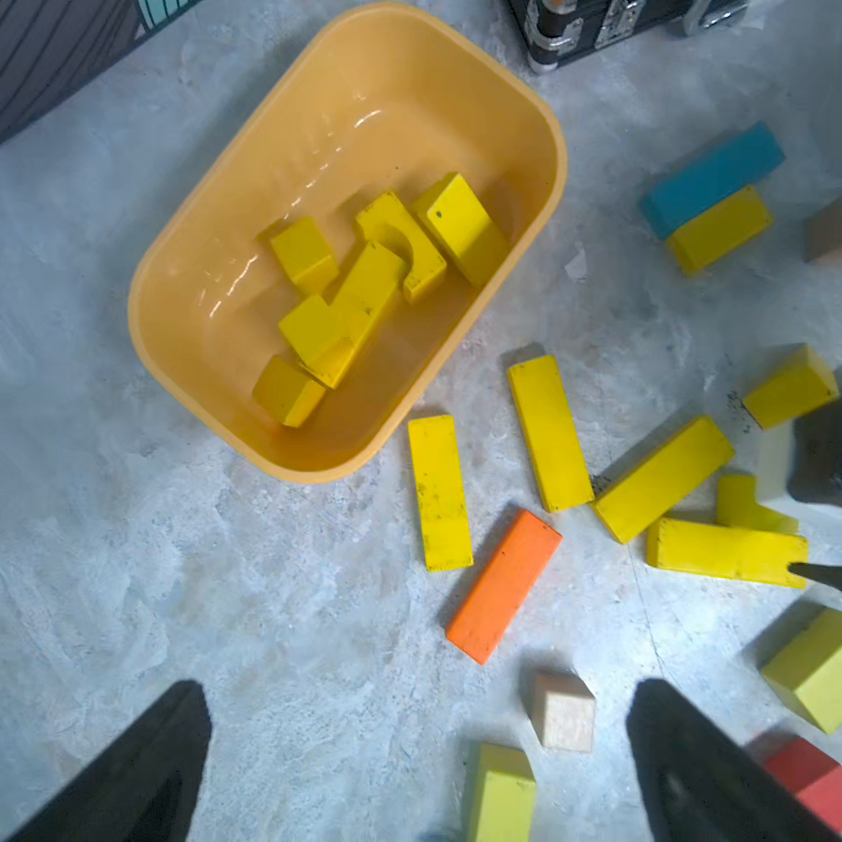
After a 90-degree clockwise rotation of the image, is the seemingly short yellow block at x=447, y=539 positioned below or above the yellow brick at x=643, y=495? Above
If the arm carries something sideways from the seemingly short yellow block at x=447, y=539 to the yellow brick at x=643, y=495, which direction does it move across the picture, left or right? Right
